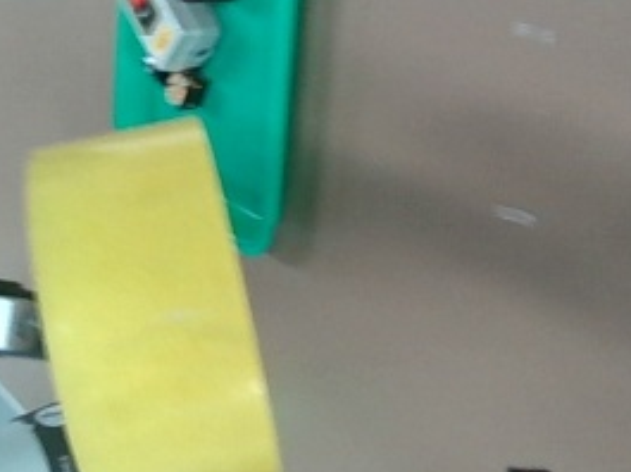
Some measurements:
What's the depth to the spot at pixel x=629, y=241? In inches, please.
Its depth is about 23.0 inches.
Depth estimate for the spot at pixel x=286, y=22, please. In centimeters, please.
The spot at pixel x=286, y=22 sits about 76.8 centimeters away.
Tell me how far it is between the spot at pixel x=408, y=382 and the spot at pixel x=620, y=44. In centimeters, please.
Roughly 33.6 centimeters in a straight line.
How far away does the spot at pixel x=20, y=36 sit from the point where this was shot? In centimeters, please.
I'd estimate 119.6 centimeters.
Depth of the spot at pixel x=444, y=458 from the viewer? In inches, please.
It's roughly 29.8 inches from the lens.
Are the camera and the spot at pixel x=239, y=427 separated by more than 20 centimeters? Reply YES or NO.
YES
